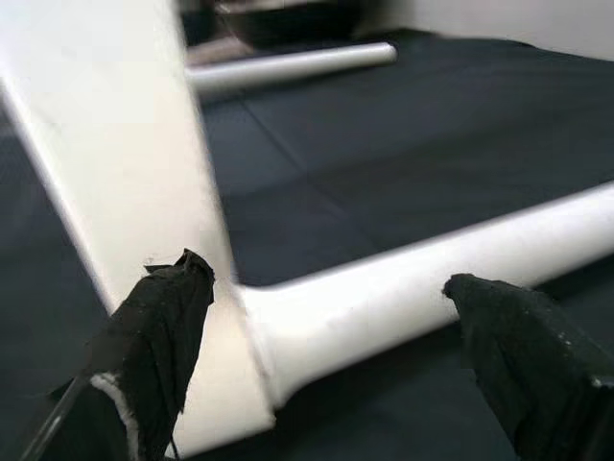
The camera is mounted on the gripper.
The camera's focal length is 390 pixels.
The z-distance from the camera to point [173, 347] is 76 mm.
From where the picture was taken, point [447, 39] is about 807 mm away.
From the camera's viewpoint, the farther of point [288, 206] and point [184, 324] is point [288, 206].
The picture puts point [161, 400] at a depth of 70 mm.
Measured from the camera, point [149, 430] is 66 mm away.
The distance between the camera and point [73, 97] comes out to 94 mm.
